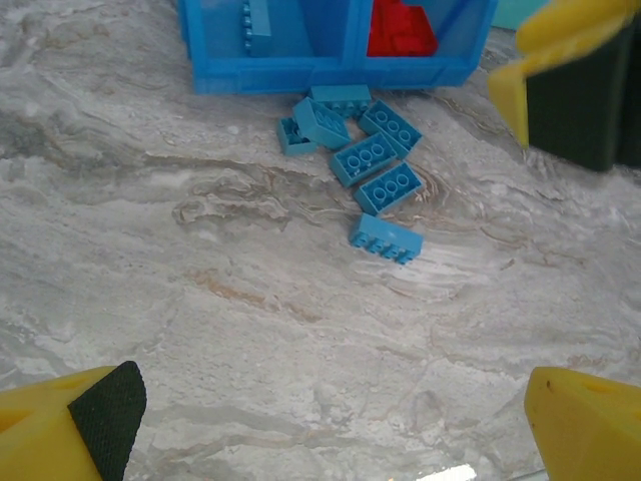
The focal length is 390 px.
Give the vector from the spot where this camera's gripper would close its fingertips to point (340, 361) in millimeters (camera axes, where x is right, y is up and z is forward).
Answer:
(12, -71, 255)

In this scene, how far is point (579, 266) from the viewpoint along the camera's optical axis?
1.487ft

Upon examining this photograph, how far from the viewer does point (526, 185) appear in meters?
0.472

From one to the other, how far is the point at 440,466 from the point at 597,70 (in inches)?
12.83

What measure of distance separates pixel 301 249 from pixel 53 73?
0.285m

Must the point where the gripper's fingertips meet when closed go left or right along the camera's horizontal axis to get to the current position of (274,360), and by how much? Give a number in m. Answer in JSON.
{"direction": "left", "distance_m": 0.044}

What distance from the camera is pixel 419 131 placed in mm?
456

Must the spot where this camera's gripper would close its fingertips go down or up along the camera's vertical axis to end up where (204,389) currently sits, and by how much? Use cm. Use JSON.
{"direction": "down", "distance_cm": 8.4}

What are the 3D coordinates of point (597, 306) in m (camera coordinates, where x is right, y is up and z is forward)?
(0.309, -0.074, 0.442)

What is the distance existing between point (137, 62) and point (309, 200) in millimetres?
222

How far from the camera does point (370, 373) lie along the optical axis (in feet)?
1.154

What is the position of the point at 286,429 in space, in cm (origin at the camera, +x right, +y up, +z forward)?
(-3.1, -15.4, 31.9)

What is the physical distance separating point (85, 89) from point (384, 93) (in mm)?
312

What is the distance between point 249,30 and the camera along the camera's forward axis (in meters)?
0.400

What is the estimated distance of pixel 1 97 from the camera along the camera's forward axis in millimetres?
345

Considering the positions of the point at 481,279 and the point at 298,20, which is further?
the point at 298,20

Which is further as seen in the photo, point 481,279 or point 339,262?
point 481,279

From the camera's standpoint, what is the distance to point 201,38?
12.86 inches

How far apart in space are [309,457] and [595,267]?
1.275 feet

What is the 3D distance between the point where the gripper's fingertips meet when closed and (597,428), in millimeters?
53

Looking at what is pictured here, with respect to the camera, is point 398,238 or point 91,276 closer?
point 91,276

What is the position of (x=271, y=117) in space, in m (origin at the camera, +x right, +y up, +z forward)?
(-0.056, 0.129, 0.410)

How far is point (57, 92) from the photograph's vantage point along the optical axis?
0.359 metres

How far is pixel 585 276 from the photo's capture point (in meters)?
0.450

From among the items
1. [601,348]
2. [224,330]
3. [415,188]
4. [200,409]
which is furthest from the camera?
[601,348]

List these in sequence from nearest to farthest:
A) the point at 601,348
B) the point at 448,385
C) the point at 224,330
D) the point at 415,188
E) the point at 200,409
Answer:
the point at 200,409, the point at 224,330, the point at 448,385, the point at 415,188, the point at 601,348

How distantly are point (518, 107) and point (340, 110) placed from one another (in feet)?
0.839
